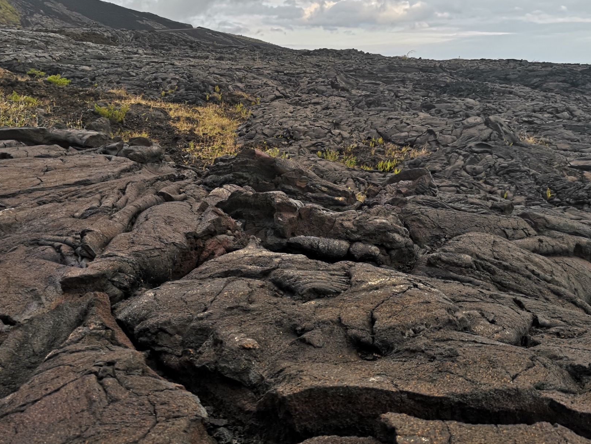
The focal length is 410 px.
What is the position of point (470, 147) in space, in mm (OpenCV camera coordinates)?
(8602, -3649, 20103)

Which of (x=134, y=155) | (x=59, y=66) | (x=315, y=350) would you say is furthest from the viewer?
(x=59, y=66)

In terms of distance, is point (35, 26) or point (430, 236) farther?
point (35, 26)

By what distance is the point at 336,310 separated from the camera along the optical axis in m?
5.45

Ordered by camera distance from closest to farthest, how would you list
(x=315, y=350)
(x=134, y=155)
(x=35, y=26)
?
1. (x=315, y=350)
2. (x=134, y=155)
3. (x=35, y=26)

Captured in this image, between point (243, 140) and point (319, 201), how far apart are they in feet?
35.6

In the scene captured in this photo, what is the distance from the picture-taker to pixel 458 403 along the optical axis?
3.74 meters

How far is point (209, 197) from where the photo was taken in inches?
416

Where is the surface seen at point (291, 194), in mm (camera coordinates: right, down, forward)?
(-111, -802, 12150)

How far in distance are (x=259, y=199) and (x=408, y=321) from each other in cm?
562

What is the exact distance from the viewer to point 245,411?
4413 mm

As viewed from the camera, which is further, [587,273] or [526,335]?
[587,273]

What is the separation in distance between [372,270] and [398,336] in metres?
2.01

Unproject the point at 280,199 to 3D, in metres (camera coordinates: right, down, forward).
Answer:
(-0.36, -0.52, 9.58)

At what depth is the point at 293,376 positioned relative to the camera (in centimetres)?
420

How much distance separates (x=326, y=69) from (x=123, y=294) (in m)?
38.2

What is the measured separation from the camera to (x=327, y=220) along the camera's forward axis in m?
9.30

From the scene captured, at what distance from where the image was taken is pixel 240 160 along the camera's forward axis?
12.8 metres

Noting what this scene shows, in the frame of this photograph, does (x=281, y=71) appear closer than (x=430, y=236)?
No

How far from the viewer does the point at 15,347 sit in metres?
4.93

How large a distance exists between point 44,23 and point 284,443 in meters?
66.2

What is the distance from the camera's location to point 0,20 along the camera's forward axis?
50.2 meters

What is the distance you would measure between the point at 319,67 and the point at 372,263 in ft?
122
